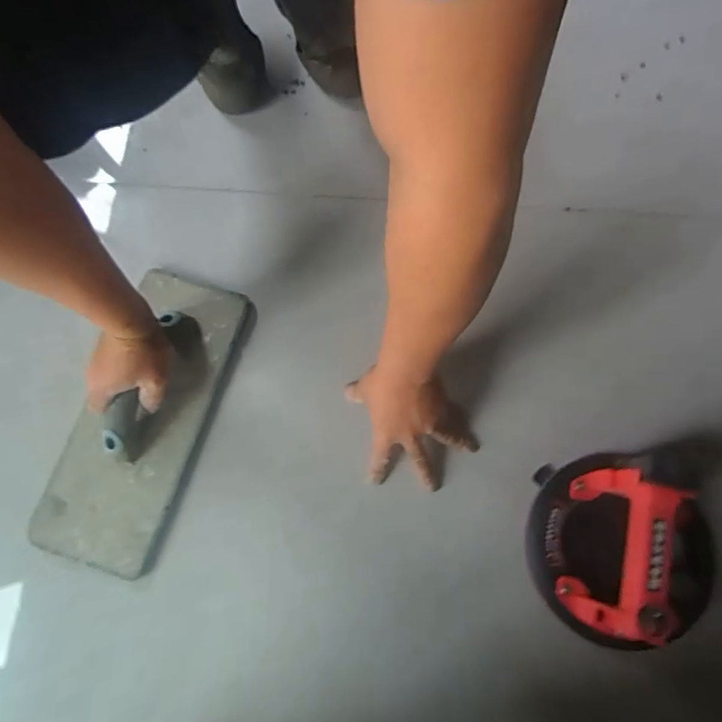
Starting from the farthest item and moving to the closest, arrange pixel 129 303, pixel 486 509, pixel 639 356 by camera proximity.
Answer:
pixel 639 356
pixel 486 509
pixel 129 303

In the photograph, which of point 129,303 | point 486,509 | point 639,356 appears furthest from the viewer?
point 639,356

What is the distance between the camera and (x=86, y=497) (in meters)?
0.549

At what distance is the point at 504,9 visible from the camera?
0.192m

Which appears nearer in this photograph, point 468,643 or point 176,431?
point 468,643

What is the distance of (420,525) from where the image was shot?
0.548m

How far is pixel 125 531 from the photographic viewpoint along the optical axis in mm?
536

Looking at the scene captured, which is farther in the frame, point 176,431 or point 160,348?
point 176,431

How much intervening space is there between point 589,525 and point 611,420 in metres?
0.131

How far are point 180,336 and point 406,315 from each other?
0.343 meters

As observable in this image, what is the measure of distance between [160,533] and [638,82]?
88.2 centimetres

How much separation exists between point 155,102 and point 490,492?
551mm

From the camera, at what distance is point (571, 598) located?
1.644 ft

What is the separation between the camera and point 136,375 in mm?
486

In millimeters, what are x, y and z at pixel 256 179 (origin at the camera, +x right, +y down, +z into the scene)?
(-146, -253, 667)

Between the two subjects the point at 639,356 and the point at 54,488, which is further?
the point at 639,356

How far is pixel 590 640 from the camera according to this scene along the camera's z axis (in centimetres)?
50.5

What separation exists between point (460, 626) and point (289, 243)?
1.675 feet

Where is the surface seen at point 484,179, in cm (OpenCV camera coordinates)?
(6.2, -9.1, 24.1)

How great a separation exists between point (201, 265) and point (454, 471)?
414mm

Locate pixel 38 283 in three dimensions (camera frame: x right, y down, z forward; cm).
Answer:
(-24.5, -5.9, 36.3)

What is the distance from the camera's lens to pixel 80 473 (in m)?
0.554

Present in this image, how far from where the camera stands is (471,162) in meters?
0.235
